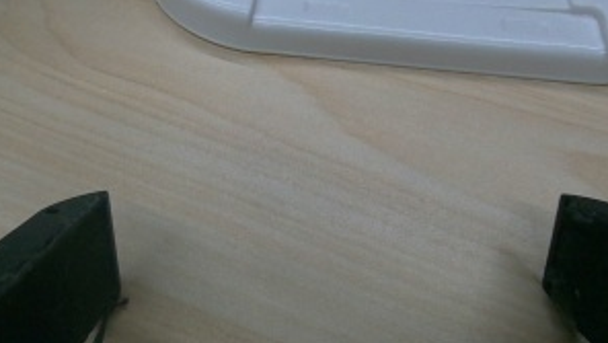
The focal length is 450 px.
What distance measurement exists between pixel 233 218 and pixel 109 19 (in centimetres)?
7.6

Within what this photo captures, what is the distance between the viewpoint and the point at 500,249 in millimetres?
101

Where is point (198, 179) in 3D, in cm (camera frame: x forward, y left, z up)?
(10.8, 2.6, -0.2)

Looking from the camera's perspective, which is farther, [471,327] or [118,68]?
[118,68]

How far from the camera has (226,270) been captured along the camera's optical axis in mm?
98

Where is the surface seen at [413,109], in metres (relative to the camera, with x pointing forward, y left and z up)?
(0.119, -0.029, 0.016)

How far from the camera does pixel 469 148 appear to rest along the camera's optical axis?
11.4 cm

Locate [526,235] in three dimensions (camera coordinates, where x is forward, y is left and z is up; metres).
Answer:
(0.103, -0.051, -0.015)

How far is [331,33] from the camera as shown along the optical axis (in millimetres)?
119

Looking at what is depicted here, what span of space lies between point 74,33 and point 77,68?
0.54 inches

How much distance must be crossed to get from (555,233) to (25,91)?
0.132 meters

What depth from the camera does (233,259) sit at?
99 mm

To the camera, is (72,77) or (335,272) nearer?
(335,272)

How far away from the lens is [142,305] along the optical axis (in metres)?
0.093

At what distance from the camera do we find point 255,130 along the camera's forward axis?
115 millimetres

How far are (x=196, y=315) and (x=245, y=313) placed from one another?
0.010 metres

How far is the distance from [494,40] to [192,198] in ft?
0.285

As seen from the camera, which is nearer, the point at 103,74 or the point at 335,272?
the point at 335,272

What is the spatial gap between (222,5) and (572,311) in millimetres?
105

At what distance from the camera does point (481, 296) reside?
0.315 ft

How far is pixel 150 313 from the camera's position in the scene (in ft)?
0.304
